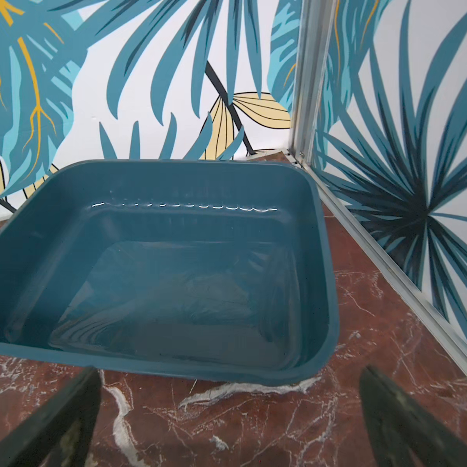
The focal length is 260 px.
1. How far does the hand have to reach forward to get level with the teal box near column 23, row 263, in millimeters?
195 millimeters
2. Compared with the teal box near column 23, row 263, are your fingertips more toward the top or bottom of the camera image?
bottom
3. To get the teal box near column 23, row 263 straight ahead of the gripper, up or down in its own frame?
down
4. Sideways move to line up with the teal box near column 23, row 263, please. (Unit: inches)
left by 9.5 inches
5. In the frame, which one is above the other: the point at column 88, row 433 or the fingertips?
the fingertips
